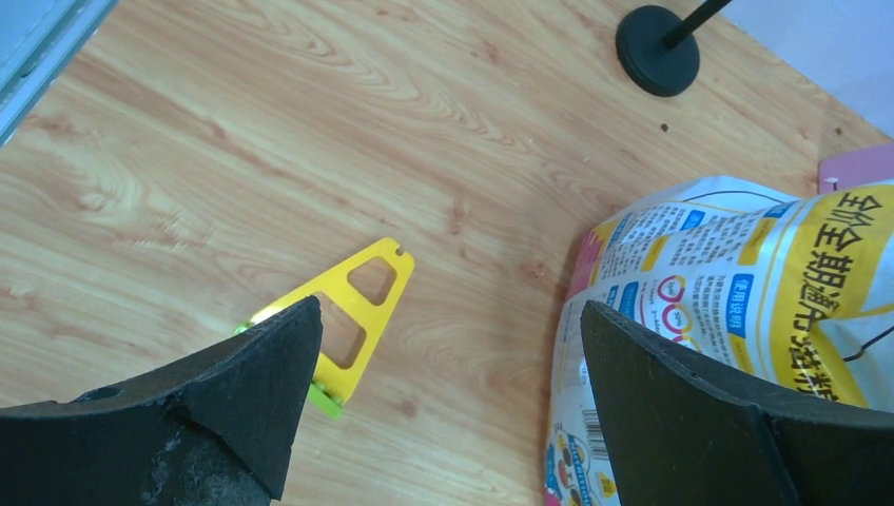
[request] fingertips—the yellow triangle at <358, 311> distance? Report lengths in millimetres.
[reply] around 225 mm
